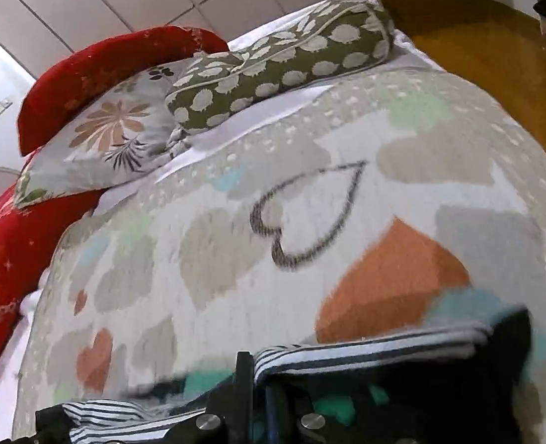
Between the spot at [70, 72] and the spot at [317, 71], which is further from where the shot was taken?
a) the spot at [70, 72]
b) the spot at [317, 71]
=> a
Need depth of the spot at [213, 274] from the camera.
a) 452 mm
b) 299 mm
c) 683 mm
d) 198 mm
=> b
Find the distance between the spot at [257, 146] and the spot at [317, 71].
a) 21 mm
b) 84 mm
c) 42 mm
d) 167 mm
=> d
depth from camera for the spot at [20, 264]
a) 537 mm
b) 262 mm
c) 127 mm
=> a
